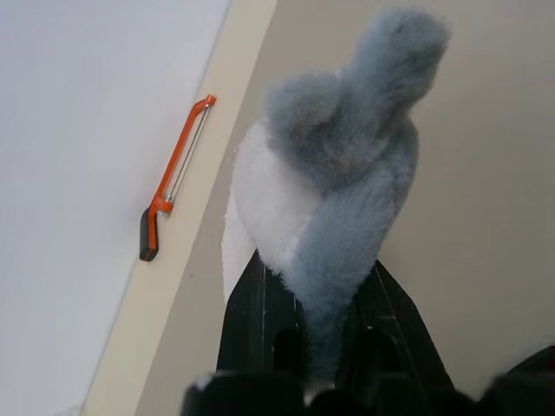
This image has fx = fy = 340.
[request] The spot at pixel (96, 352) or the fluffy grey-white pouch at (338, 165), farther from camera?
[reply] The spot at pixel (96, 352).
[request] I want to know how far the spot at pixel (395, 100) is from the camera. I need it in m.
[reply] About 0.058 m.
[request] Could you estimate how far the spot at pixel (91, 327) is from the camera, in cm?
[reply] About 59.6 cm.
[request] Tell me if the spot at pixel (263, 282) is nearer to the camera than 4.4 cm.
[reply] No.
